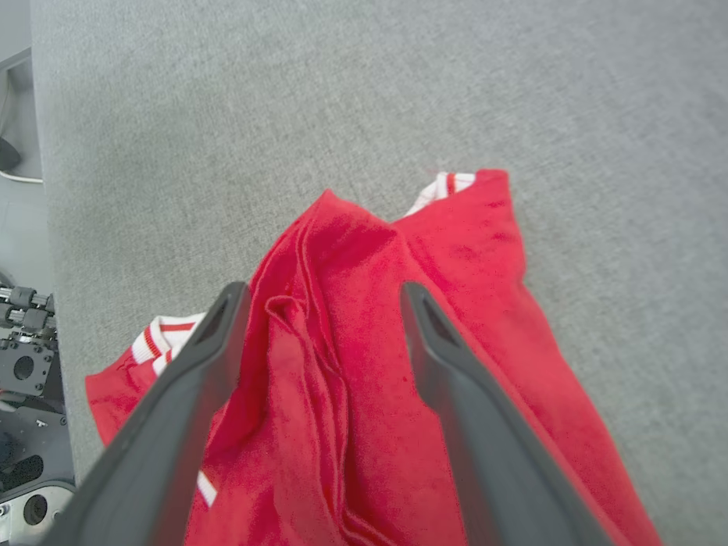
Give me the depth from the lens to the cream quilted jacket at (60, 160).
No cream quilted jacket in view
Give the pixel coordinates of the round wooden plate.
No round wooden plate visible
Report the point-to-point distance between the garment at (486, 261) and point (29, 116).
0.971 m
